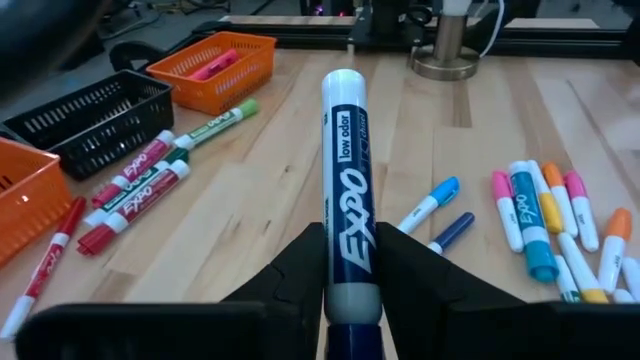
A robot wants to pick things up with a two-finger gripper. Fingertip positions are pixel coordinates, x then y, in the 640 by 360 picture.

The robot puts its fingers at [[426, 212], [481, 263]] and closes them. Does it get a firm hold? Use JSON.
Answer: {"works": false, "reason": "blocked"}

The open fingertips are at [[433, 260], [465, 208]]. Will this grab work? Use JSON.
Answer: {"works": true}

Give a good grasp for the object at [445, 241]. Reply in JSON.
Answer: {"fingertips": [[436, 223], [471, 246]]}

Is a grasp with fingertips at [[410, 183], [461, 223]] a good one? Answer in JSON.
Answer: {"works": false, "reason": "blocked"}

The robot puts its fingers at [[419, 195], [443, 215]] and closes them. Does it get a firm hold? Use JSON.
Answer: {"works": true}

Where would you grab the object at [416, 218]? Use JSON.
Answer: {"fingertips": [[414, 195], [447, 216]]}

